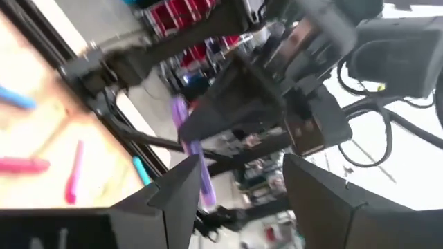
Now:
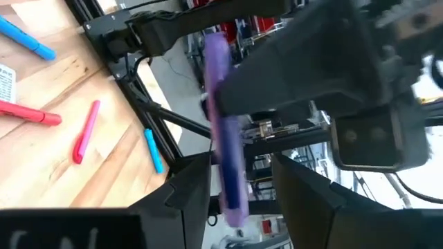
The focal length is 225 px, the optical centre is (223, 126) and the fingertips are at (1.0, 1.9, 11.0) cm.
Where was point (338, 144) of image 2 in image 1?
[294, 140]
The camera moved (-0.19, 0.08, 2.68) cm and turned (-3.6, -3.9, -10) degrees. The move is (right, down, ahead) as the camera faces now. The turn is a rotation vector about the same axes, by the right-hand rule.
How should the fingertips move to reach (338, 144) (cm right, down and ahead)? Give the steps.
In image 1: (294, 140)
Lens distortion: too large to triangulate
Estimated depth ≈ 16.6 cm
Right of the camera = (x − centre x) × depth / focal length = (338 − 223) × 16.6 / 225 = 8.5 cm
Down from the camera = (y − centre y) × depth / focal length = (144 − 126) × 16.6 / 225 = 1.3 cm
Offset = (right, down, depth) − fingertips = (8.5, 1.3, 16.6) − (1.0, 1.9, 11.0) = (7.5, -0.6, 5.6) cm
Between the fingers? no
